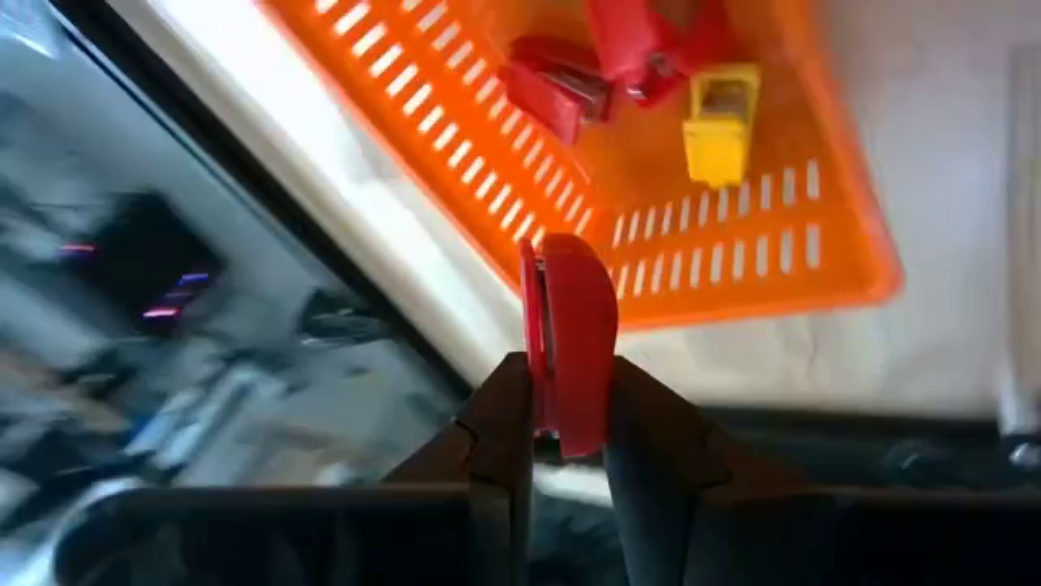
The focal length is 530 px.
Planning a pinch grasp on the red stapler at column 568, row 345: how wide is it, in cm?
1.5 centimeters
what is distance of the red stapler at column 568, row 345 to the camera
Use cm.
8.9 centimeters
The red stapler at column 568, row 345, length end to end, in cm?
4.0 centimeters
